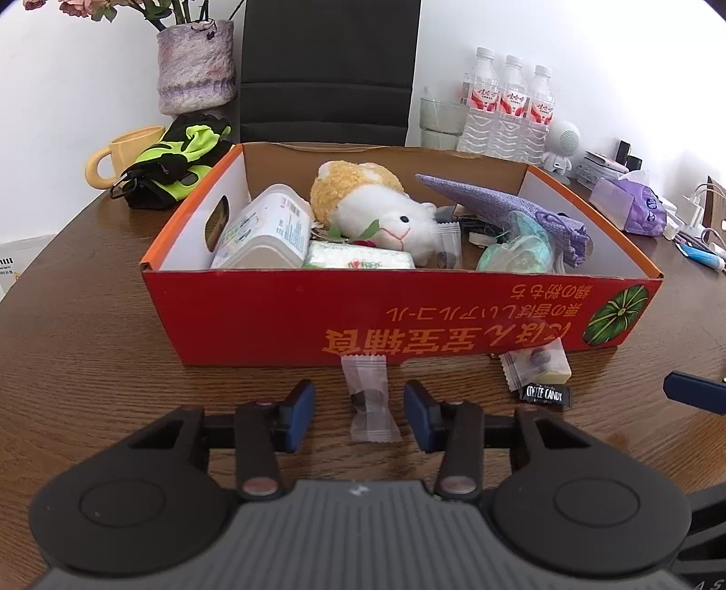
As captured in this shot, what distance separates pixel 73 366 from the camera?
165 mm

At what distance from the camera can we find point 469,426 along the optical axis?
0.09m

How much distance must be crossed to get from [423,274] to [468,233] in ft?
0.66

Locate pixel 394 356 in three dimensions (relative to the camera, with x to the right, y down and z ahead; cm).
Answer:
(1.9, 2.9, 18.6)

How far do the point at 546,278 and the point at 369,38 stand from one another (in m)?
0.43

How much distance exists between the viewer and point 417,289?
15.2 centimetres

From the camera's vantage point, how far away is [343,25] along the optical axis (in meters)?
0.36

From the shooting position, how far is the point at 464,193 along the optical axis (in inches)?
9.93

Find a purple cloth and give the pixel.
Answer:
(498,204)

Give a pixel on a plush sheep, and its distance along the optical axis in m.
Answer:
(376,213), 0.239 m

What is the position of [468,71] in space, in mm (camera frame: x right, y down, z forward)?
(193, -416, 479)

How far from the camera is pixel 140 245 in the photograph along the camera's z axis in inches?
10.99

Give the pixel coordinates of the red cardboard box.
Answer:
(272,317)

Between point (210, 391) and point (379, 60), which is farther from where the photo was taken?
point (379, 60)

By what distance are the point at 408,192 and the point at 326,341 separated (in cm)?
23.8

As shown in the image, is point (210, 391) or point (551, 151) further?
point (551, 151)

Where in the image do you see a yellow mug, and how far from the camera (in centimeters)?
(118, 155), 36.7 centimeters

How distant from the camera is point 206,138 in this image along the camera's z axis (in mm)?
357

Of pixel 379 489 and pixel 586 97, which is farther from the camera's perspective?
pixel 586 97

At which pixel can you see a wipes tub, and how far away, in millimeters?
(267,230), 179 millimeters

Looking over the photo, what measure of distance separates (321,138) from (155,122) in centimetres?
35.0

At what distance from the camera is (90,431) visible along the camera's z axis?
13.5 cm

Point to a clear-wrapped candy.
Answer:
(369,404)
